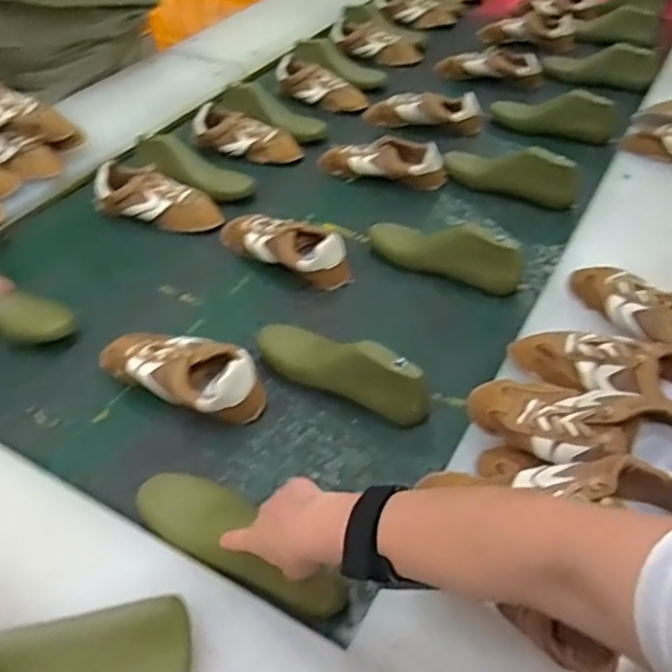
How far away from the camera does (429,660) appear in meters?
0.558

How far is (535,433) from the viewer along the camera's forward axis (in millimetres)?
617

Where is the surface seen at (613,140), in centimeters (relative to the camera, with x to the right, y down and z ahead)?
(55.6, -39.2, 128.9)

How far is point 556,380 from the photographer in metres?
0.749

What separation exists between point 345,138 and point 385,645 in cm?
107.8

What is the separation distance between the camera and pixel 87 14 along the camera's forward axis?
1377mm

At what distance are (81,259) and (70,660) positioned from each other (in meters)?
0.698

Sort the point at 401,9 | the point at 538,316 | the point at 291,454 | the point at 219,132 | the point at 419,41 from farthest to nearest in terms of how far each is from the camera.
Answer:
the point at 401,9, the point at 419,41, the point at 219,132, the point at 538,316, the point at 291,454

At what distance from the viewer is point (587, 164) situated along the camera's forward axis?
4.388ft

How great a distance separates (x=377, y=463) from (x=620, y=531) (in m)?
0.455

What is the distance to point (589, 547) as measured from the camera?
32.0 centimetres

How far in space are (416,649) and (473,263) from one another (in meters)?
0.546

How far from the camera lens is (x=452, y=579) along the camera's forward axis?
1.290 feet

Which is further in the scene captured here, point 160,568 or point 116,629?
point 160,568

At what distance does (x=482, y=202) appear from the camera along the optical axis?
3.869 feet

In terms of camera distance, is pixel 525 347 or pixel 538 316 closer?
pixel 525 347

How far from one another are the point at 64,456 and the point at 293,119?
0.821 m

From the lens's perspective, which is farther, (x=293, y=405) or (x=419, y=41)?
(x=419, y=41)

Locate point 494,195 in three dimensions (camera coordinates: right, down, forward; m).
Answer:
(0.291, -0.259, 1.178)

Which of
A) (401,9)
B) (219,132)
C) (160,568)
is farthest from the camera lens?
(401,9)

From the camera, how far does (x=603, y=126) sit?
4.176 ft

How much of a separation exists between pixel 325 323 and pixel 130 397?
28.6cm

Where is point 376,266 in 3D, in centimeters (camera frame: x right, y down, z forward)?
(6.5, -11.2, 103.0)
